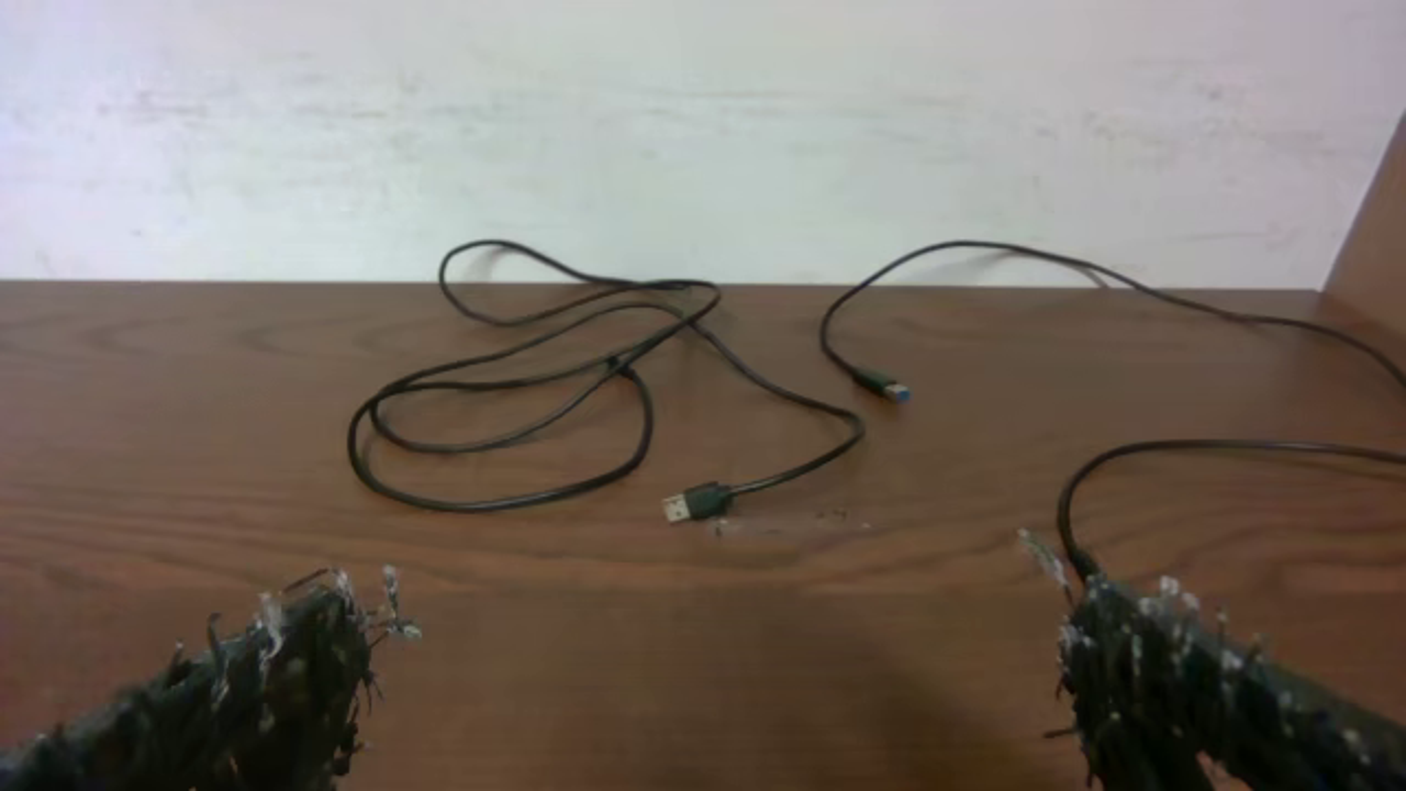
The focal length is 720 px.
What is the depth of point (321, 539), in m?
0.35
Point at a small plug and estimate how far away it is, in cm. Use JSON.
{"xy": [706, 502], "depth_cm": 35.7}
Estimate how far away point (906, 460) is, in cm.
40.7
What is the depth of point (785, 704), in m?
0.27
